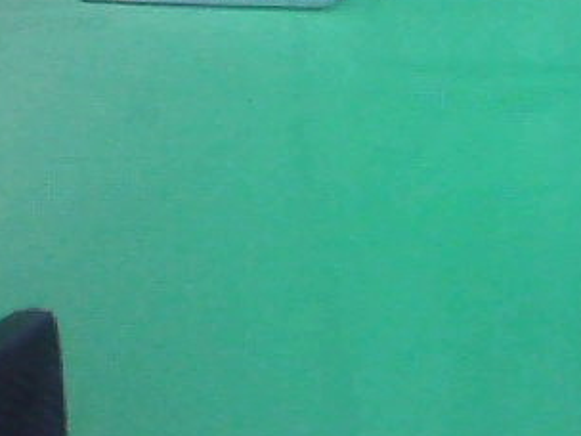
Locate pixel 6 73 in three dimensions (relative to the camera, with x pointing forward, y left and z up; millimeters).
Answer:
(424, 120, 62)

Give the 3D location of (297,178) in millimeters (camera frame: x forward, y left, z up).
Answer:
(382, -3, 16)

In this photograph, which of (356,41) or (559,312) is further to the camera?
(356,41)

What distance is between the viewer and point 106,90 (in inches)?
16.32

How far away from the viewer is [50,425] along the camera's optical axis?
121 mm

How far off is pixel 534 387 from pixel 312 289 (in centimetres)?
8.7

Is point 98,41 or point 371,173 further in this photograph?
point 98,41

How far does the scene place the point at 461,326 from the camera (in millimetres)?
344

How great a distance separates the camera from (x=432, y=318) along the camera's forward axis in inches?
13.63

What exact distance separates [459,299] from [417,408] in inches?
1.70

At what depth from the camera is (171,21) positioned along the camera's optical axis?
0.43 m

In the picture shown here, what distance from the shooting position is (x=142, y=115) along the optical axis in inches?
15.97

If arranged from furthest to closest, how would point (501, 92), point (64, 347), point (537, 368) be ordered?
point (501, 92) > point (64, 347) > point (537, 368)

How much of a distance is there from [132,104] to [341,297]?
126 millimetres

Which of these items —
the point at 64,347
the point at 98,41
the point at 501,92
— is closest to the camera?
the point at 64,347

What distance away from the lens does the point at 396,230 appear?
1.199ft

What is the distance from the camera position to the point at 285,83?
406mm

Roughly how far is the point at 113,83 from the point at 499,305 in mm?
189

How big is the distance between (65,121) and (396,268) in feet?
0.50

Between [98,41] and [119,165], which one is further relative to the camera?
[98,41]

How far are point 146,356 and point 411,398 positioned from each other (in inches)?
3.73

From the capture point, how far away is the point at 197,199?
1.254 ft

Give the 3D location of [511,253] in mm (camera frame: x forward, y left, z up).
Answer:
(355, -83, -14)
